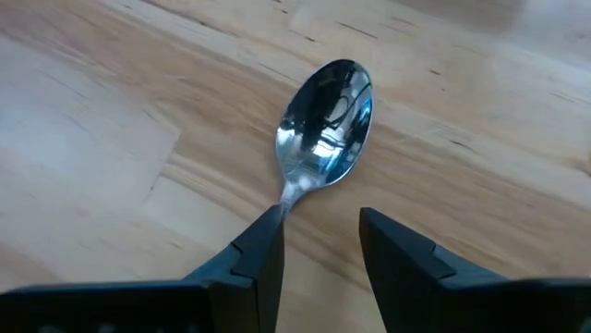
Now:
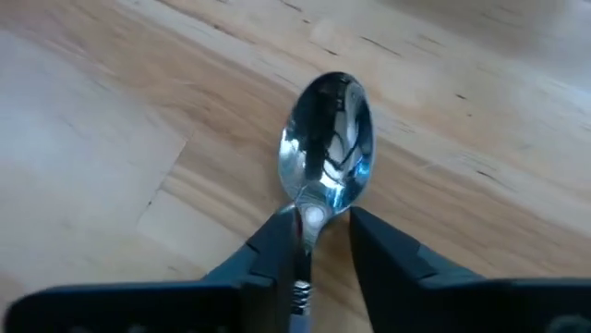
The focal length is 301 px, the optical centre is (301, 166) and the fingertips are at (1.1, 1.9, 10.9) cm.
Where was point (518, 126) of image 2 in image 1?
[490, 97]
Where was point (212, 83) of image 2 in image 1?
[202, 76]
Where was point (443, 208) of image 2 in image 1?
[421, 177]
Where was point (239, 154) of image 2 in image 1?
[230, 139]
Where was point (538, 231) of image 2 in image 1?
[512, 195]
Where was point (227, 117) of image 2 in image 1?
[216, 106]
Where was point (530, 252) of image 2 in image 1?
[505, 214]
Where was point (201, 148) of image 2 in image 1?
[195, 136]
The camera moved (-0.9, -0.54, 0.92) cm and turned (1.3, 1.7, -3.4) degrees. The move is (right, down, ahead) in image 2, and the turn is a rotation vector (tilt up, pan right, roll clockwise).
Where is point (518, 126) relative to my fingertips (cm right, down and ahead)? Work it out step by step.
Same point in image 1: (490, 97)
Lens distortion: small
With the camera's turn undone = (490, 97) rotated by (-1.3, -1.7, 3.4) degrees = (480, 116)
Disparity in x = 480 - 518 = -38 px
Pixels from centre = 480 - 301 = 179 px
Depth = (focal length * move right - pixels from centre * move ahead) / disparity = (301 * (-0.9) - 179 * 0.92) / (-38) = (-270.9 - 164.68) / (-38) = -435.58 / (-38) = 11.5 cm
Right of the camera = (x - centre x) * depth / focal length = (518 - 301) * 11.5 / 301 = 8.3 cm
Down from the camera = (y - centre y) * depth / focal length = (126 - 166) * 11.5 / 301 = -1.5 cm
From the fingertips = (right, down, depth) - fingertips = (8.3, -1.5, 11.5) - (1.1, 1.9, 10.9) = (7.2, -3.4, 0.6) cm
Is that point where the fingertips would close? no
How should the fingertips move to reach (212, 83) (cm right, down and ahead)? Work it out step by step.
Same point in image 1: (202, 76)
Lens distortion: small
With the camera's turn undone = (202, 76) rotated by (-1.3, -1.7, 3.4) degrees = (198, 77)
Disparity in x = 198 - 212 = -14 px
Pixels from centre = 198 - 301 = -103 px
Depth = (focal length * move right - pixels from centre * move ahead) / disparity = (301 * (-0.9) - (-103) * 0.92) / (-14) = (-270.9 - (-94.76)) / (-14) = -176.14 / (-14) = 12.6 cm
Right of the camera = (x - centre x) * depth / focal length = (212 - 301) * 12.6 / 301 = -3.7 cm
Down from the camera = (y - centre y) * depth / focal length = (83 - 166) * 12.6 / 301 = -3.5 cm
From the fingertips = (right, down, depth) - fingertips = (-3.7, -3.5, 12.6) - (1.1, 1.9, 10.9) = (-4.8, -5.4, 1.7) cm
Is that point where the fingertips would close? no
